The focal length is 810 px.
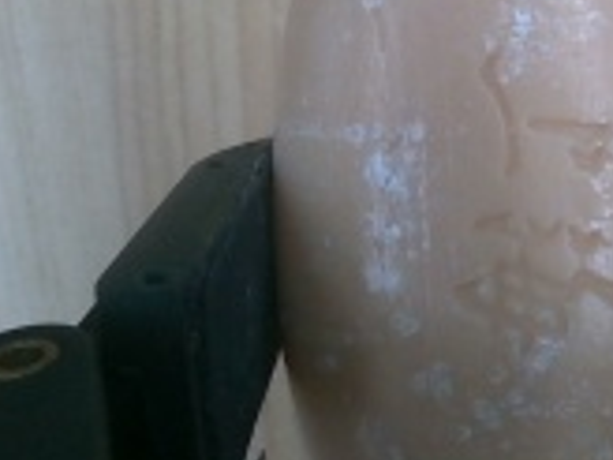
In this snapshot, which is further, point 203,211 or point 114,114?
point 114,114

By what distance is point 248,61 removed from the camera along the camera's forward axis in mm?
165

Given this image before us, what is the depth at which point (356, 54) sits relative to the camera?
7.8cm

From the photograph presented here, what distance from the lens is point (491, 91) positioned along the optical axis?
73 millimetres

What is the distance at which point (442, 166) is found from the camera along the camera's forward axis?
7.4 cm

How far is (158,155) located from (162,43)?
0.023 meters

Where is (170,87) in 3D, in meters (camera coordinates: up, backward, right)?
(0.029, -0.168, -0.027)

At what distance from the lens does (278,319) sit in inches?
3.62

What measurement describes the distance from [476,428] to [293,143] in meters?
0.033

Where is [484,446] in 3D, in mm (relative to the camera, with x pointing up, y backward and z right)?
(-20, -77, 17)

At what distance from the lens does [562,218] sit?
2.80 inches

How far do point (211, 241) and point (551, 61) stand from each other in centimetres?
3.5

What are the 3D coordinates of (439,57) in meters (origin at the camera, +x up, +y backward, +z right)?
(0.016, -0.074, 0.012)

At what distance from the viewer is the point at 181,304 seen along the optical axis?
0.070 meters

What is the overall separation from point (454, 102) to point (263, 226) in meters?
0.025

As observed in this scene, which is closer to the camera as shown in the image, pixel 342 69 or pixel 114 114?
pixel 342 69

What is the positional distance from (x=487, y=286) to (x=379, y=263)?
11 mm

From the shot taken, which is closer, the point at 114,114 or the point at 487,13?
the point at 487,13

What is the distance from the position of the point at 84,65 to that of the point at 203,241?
0.351ft

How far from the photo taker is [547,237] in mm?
72

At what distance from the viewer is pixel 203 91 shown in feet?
0.546
